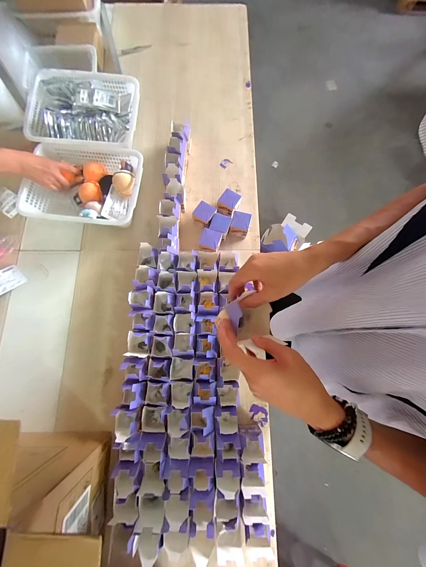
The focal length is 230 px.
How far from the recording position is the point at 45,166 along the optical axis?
0.691 meters

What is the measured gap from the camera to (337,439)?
10.30 inches

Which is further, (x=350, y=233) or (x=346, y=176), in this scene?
(x=346, y=176)

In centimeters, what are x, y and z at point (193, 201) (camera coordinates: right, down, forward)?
(-6.7, -29.1, 80.8)

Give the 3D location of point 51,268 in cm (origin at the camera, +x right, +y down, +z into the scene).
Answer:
(-54.7, -4.9, 77.1)

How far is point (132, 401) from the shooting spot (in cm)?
57.5

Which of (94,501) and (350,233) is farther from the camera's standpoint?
(94,501)

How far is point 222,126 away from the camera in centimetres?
89.5

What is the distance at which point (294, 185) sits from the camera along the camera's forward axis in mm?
1833

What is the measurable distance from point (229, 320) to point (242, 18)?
4.735ft

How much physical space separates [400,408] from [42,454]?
2.314ft

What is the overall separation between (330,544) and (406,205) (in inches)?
73.43

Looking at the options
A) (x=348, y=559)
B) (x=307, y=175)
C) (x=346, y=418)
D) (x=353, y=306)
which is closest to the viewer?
(x=346, y=418)

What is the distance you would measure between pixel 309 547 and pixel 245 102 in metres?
2.213

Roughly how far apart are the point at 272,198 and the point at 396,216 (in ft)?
5.217

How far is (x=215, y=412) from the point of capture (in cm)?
57.1

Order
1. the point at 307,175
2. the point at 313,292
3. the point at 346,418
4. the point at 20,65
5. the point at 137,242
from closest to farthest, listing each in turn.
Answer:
the point at 346,418
the point at 313,292
the point at 137,242
the point at 20,65
the point at 307,175

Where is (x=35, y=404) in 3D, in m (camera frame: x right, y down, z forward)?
(-0.506, 0.346, 0.650)

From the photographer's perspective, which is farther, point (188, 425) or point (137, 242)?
point (137, 242)

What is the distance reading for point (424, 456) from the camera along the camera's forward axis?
0.252 m

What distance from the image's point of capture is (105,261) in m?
0.748

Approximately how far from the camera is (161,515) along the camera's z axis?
1.766ft

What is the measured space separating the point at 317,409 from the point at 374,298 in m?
0.153
